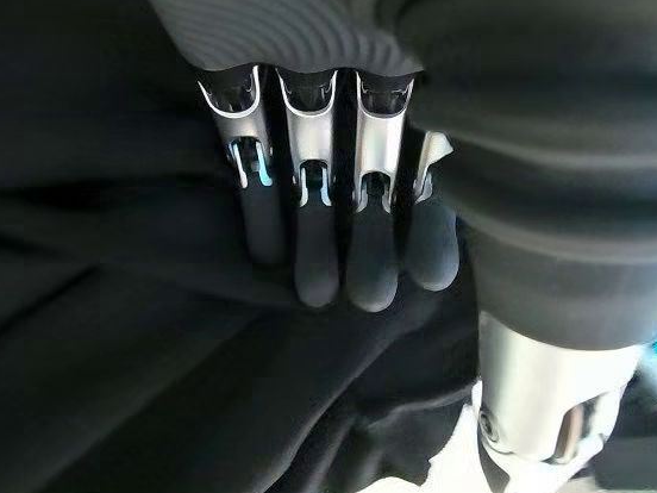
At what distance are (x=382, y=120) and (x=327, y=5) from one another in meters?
0.03

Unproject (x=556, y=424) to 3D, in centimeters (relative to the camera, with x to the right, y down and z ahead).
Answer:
(4.2, 3.3, 6.6)

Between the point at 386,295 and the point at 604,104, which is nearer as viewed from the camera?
the point at 604,104

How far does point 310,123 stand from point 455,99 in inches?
1.85

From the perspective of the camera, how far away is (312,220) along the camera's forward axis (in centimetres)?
10.9

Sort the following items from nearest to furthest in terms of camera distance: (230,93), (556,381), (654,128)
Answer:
1. (654,128)
2. (556,381)
3. (230,93)

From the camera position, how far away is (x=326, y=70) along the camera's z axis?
8.2cm

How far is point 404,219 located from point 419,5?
67 mm

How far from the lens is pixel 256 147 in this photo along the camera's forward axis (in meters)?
0.10

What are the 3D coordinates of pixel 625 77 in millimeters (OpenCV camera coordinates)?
(33, -18, 41)

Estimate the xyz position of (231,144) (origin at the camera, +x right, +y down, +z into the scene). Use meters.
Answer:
(-0.026, -0.027, 0.100)

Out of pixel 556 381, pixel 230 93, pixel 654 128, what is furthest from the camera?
pixel 230 93

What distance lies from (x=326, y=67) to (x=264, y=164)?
34 millimetres

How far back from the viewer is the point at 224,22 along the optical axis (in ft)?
0.24

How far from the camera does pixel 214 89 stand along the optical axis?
0.285ft

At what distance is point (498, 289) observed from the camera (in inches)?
2.42

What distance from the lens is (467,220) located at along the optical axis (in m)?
0.06

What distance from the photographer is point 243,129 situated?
9.5cm

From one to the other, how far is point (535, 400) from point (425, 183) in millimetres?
63

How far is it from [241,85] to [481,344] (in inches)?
3.06

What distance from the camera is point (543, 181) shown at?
0.165 feet

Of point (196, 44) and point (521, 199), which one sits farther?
point (196, 44)

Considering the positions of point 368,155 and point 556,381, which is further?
point 368,155
